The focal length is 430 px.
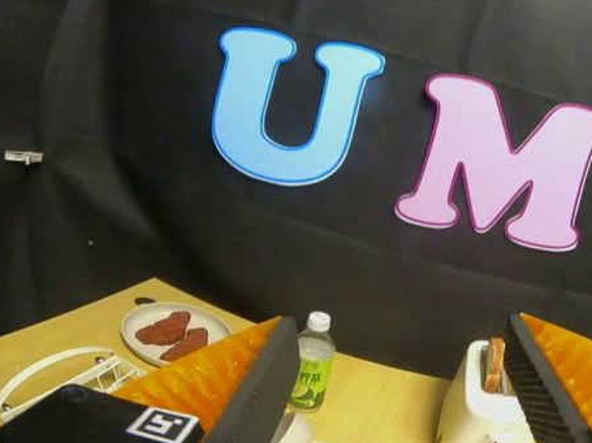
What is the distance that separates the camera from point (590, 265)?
68.6 cm

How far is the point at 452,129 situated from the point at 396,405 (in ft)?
1.870

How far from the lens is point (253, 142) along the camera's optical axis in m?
0.813

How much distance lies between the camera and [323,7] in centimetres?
72.5

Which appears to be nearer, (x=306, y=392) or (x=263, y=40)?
(x=306, y=392)

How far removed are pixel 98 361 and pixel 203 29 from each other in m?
0.750

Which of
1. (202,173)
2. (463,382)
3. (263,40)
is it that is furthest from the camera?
(202,173)

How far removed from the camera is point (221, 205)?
0.868m

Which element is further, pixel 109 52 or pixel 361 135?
pixel 109 52

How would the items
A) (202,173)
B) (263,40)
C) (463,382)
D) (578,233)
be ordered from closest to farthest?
(463,382)
(578,233)
(263,40)
(202,173)

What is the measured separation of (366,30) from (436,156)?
1.001 ft

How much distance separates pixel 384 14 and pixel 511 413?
0.783 meters

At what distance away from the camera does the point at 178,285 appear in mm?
987

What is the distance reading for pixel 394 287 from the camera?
799mm

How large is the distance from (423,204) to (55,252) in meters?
0.899

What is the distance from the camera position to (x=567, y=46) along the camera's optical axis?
2.000 ft

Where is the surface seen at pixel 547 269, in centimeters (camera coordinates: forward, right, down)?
(71.1, 46.6, 12.4)

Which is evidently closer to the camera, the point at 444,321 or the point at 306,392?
the point at 306,392

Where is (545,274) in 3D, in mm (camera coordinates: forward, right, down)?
(714, 465, 136)

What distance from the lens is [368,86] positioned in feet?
2.396

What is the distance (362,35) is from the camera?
716 millimetres

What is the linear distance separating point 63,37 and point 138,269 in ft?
2.216

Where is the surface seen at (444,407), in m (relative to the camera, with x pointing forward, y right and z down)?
(0.589, 0.205, 0.348)
